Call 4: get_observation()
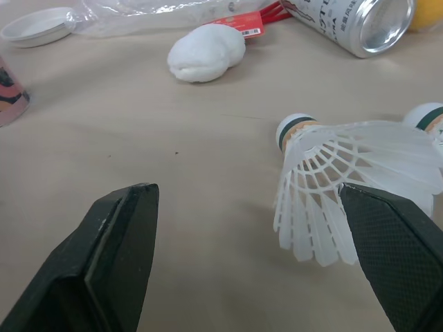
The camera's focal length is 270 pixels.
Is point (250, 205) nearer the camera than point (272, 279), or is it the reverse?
Point (272, 279)
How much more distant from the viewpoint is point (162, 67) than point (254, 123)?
0.083 m
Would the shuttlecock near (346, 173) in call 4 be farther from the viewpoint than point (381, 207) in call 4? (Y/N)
Y
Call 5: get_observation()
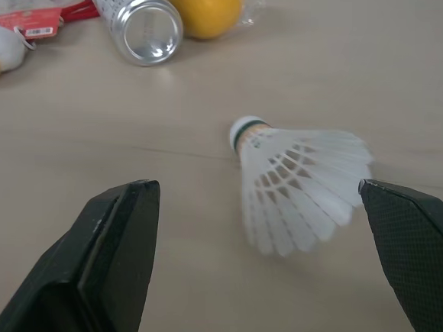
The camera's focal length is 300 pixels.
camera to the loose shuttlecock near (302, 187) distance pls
0.152 m
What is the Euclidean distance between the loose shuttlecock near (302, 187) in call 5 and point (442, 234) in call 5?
0.090 m
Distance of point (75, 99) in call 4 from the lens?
0.250 m
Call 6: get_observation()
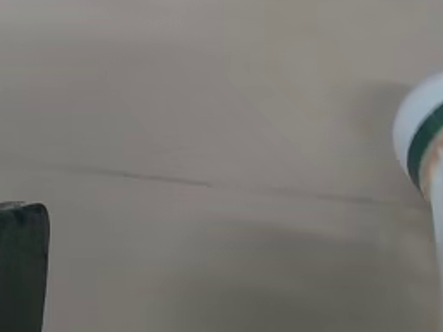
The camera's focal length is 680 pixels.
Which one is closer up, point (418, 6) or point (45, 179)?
Point (45, 179)
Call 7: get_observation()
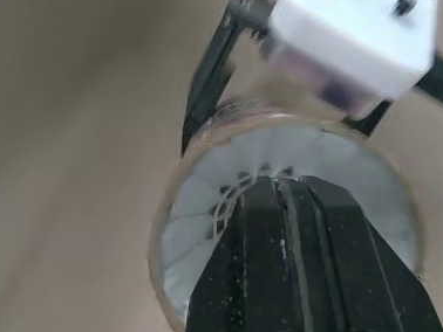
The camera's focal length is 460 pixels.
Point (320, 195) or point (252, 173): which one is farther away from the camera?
Point (252, 173)
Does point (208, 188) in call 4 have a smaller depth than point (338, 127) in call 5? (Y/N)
Y
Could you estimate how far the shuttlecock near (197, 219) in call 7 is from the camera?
0.119 m
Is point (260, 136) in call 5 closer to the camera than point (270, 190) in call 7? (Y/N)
N
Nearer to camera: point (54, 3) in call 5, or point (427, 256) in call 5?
Point (427, 256) in call 5
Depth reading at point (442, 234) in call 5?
0.062 m
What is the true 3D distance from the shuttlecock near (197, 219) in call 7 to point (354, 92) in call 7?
0.053 m
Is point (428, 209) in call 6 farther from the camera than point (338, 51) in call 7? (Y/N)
Y
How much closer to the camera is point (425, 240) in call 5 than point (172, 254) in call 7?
0.051 m
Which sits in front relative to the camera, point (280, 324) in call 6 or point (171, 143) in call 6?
Point (280, 324) in call 6
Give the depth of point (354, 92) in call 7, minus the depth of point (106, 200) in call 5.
0.046 m
